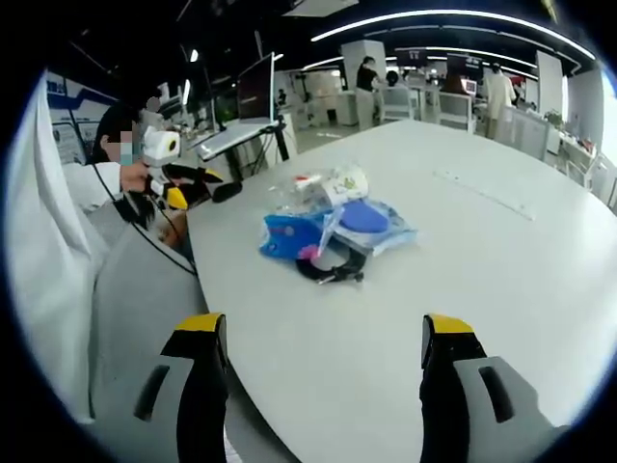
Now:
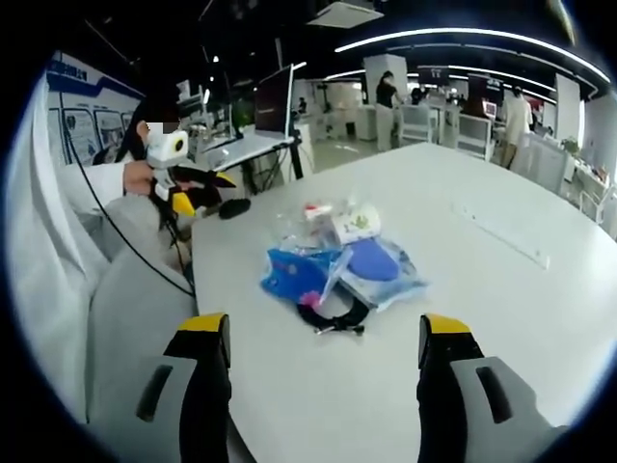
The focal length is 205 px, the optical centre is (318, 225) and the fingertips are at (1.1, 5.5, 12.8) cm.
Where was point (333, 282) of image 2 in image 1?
[328, 236]
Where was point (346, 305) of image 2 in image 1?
[343, 257]
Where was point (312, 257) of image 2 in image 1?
[307, 215]
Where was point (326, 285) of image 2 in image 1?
[322, 238]
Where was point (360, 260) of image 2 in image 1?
[351, 217]
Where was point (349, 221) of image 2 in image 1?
[337, 183]
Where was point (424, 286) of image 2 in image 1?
[414, 232]
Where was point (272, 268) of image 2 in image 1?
[269, 234]
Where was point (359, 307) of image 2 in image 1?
[355, 257]
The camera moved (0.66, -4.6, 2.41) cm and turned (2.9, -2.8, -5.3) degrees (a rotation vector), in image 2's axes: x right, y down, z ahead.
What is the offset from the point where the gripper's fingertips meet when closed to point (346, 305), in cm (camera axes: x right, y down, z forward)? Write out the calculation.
Match in image 1: (343, 257)
Lens distortion: too large to triangulate
Depth by eye: about 27.6 cm
Right of the camera: about 4.0 cm
Down from the camera: about 11.5 cm
From the fingertips = (right, down, depth) - fingertips = (4.0, 11.5, 27.6) - (1.1, 5.5, 12.8) = (2.9, 6.0, 14.8) cm
Between the fingers? no
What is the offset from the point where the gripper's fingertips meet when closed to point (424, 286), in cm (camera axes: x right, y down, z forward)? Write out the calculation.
Match in image 1: (414, 232)
Lens distortion: too large to triangulate
Depth by eye: about 24.1 cm
Right of the camera: about 14.3 cm
Down from the camera: about 8.4 cm
From the fingertips = (right, down, depth) - fingertips = (14.3, 8.4, 24.1) - (1.1, 5.5, 12.8) = (13.2, 2.9, 11.3) cm
Between the fingers? no
